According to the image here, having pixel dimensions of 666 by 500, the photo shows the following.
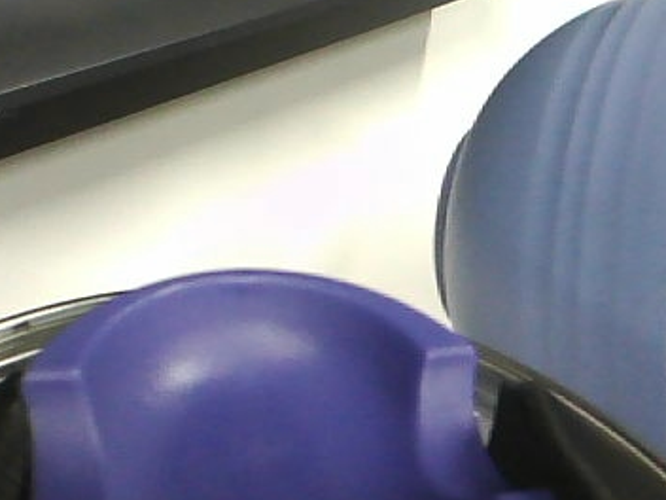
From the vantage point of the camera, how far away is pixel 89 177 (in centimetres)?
37.7

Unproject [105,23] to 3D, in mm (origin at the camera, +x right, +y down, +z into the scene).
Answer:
(-76, -75, 301)

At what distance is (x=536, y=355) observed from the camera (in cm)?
21.3

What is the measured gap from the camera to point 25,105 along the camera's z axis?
0.890 feet

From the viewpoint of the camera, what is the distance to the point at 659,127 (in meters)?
0.196

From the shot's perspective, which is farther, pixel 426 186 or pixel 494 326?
pixel 426 186

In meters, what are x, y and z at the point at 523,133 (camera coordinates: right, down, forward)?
(0.044, -0.027, 0.218)

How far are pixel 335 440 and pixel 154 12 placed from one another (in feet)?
0.788

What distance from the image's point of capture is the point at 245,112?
434 mm

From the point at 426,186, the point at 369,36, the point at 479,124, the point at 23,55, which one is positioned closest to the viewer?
the point at 479,124

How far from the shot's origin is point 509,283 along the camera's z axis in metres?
0.216

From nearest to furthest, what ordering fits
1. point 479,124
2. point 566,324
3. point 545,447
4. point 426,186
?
point 545,447 → point 566,324 → point 479,124 → point 426,186

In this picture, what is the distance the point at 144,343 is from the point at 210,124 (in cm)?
31.9

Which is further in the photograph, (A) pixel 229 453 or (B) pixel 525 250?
(B) pixel 525 250

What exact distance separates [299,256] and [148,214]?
0.103 metres

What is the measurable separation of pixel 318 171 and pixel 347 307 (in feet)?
1.209

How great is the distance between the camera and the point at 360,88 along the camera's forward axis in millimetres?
491

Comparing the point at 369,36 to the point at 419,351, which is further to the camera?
the point at 369,36

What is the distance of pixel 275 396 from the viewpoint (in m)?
0.110

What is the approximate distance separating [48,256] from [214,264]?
91mm

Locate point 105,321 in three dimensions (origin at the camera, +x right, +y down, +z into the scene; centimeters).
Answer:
(-2.7, 0.8, 10.8)

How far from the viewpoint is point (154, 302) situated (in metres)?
0.112

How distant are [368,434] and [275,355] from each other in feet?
0.050
